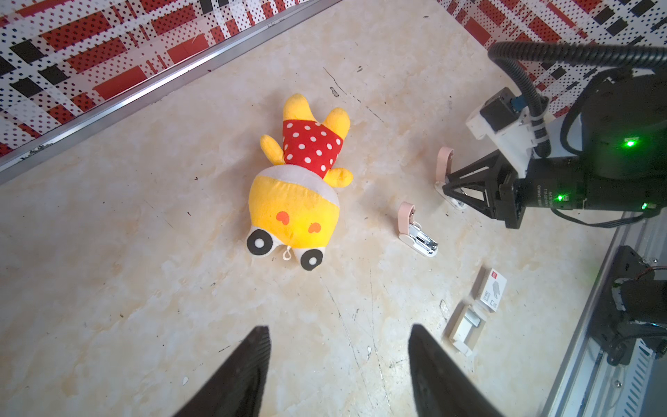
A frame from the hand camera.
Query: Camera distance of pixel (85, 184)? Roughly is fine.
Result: Around 0.31 metres
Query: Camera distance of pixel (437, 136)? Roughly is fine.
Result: Around 0.44 metres
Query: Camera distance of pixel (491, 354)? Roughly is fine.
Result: Around 0.35 metres
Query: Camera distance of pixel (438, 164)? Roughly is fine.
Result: Around 0.37 metres
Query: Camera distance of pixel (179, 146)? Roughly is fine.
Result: Around 0.34 metres
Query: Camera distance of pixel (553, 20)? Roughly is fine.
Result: Around 0.49 metres
